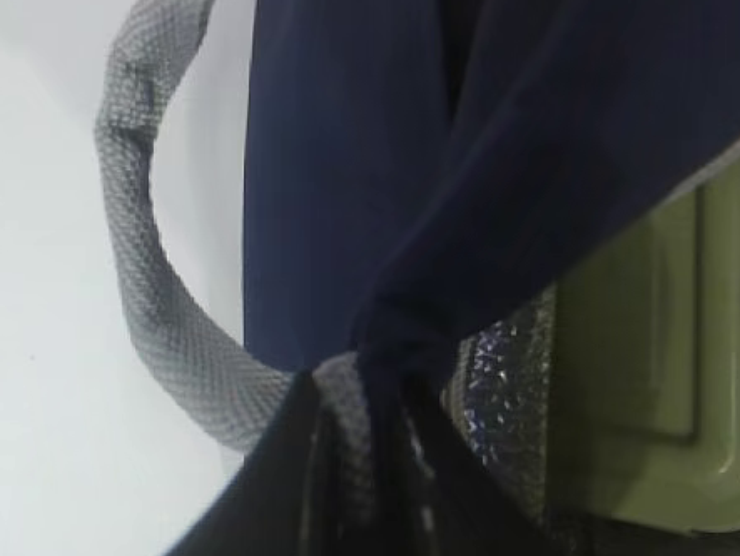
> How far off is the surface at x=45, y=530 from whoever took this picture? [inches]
I'd estimate 10in.
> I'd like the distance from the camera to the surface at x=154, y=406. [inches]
Maybe 10in.
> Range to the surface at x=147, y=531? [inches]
Looks like 10in.
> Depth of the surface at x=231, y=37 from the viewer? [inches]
10in from the camera.
